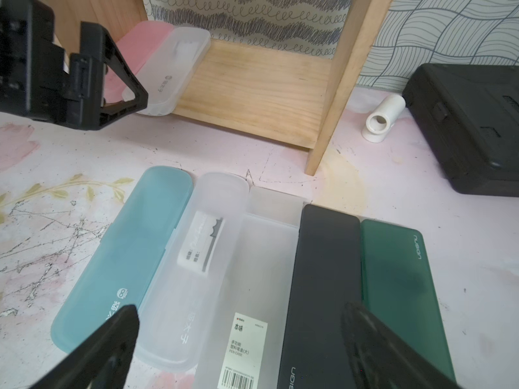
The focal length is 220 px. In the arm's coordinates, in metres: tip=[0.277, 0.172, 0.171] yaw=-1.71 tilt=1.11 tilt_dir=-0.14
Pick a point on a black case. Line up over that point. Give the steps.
Black case: at (479, 111)
Where the gripper would land: (237, 343)
Offset right in the picture ≈ 0.350 m
Offset up in the picture ≈ 0.265 m
Picture right, in the arm's axes = (cos(yaw), sin(yaw)) = (cos(-1.71), sin(-1.71)) = (-0.139, -0.990)
Picture up, in the arm's axes = (-sin(yaw), cos(yaw)) = (0.990, -0.139)
Move = offset right * picture right + offset up * picture up = 0.350 * (-0.139, -0.990) + 0.265 * (0.990, -0.139) = (0.214, -0.383) m
Goal = tip + move = (0.277, 0.172) + (0.214, -0.383) = (0.491, -0.211) m
Length of the move = sqrt(0.214^2 + (-0.383)^2) = 0.439 m
Lined up before the move (within 0.02 m)? 0.439 >= 0.02, so no
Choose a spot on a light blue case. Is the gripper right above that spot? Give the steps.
Light blue case: at (112, 285)
Where the gripper would land: (237, 343)
Offset right in the picture ≈ -0.136 m
Offset up in the picture ≈ 0.048 m
Picture right, in the arm's axes = (cos(yaw), sin(yaw)) = (cos(-1.71), sin(-1.71)) = (-0.139, -0.990)
Picture up, in the arm's axes = (-sin(yaw), cos(yaw)) = (0.990, -0.139)
Move = offset right * picture right + offset up * picture up = -0.136 * (-0.139, -0.990) + 0.048 * (0.990, -0.139) = (0.066, 0.128) m
Goal = tip + move = (0.277, 0.172) + (0.066, 0.128) = (0.343, 0.300) m
Length of the move = sqrt(0.066^2 + 0.128^2) = 0.144 m
Lined up (within 0.02 m)? 0.144 >= 0.02, so no
